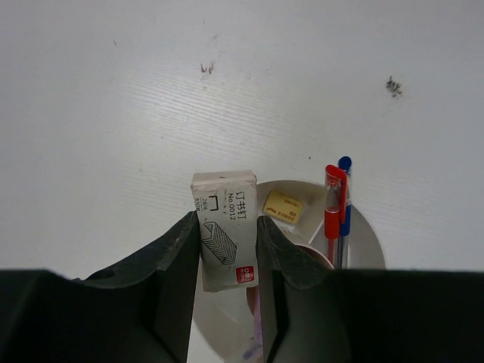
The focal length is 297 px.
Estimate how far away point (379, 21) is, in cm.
31.1
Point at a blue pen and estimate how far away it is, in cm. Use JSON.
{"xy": [345, 224], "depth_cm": 20.1}
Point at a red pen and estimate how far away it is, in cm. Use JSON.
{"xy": [333, 208], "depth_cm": 18.9}
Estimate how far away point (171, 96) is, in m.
0.311
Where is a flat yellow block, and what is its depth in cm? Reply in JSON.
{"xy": [283, 206], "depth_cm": 27.5}
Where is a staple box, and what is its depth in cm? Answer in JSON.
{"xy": [223, 200], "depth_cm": 13.4}
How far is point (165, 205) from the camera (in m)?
0.308
